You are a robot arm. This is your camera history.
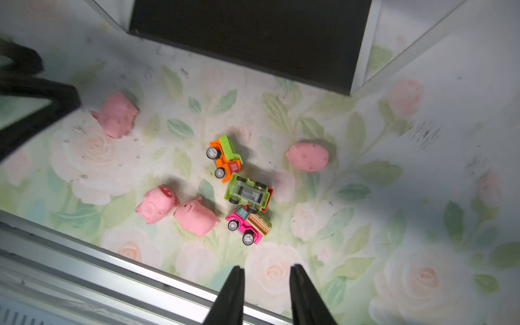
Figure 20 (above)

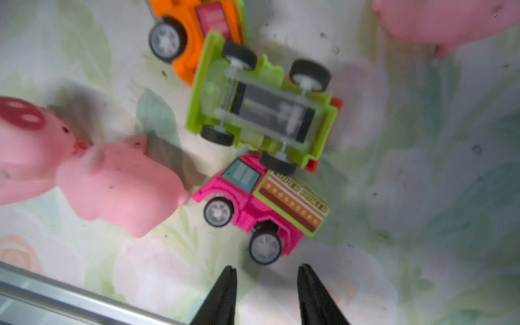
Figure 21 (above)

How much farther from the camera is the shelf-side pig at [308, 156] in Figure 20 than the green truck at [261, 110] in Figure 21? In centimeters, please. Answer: 15.3cm
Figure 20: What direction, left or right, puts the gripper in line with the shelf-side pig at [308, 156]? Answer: right
